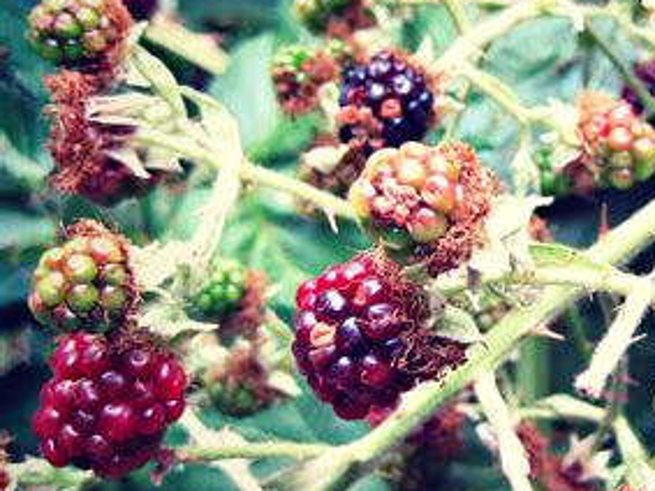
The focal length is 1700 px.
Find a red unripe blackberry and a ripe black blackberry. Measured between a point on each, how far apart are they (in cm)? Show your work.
Red unripe blackberry: at (366, 336), depth ≈ 19.0 cm
Ripe black blackberry: at (385, 103), depth ≈ 22.8 cm
Difference in the image plane ≈ 2.9 cm
Depth difference = 22.8 − 19.0 = 3.8 cm
Distance = √(difference in the image plane² + depth difference²) = √(2.9² + 3.8²) = 4.8 cm
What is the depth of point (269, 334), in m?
0.245
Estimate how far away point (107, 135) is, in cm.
22.0
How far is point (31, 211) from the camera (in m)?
0.285
